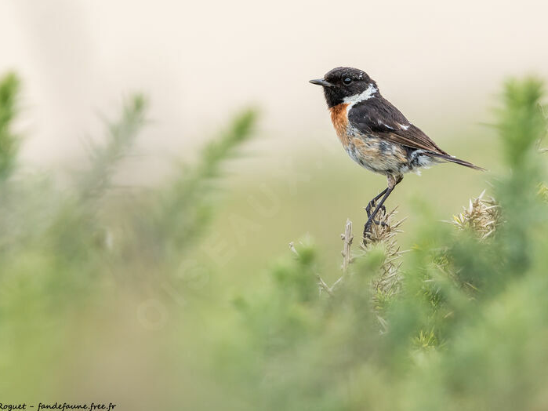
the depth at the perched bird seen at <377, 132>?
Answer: About 0.557 m.
